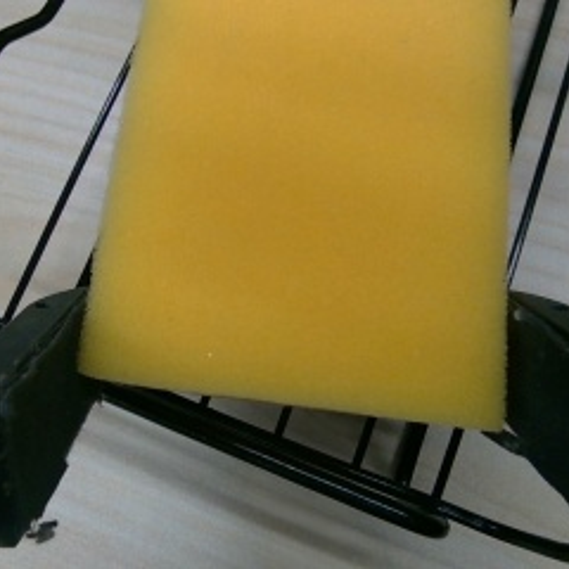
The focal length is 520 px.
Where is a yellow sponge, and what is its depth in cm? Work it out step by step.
Pixel: (299, 266)
Endpoints: (105, 207), (503, 214)
Apparent span = √((503 - 105)² + (214 - 207)²) = 398 px
True span ≈ 6.6 cm
Distance from the camera = focal length × true span / apparent span = 520 × 6.6 / 398 = 8.6 cm
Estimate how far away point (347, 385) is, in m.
0.082
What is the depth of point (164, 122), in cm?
8.5
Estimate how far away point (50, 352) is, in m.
0.075
